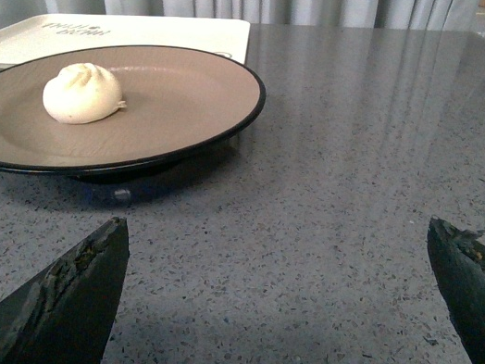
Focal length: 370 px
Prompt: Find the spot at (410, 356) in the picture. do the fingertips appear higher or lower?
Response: The fingertips are higher in the picture.

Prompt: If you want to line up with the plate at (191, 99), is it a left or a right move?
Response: Left, no doubt.

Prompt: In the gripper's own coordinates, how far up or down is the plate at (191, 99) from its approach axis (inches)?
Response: Move 2.2 inches down.

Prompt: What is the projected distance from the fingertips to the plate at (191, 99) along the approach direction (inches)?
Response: Around 8.7 inches to go.

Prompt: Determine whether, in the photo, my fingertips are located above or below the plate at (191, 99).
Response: In the photo, the fingertips are below the plate at (191, 99).

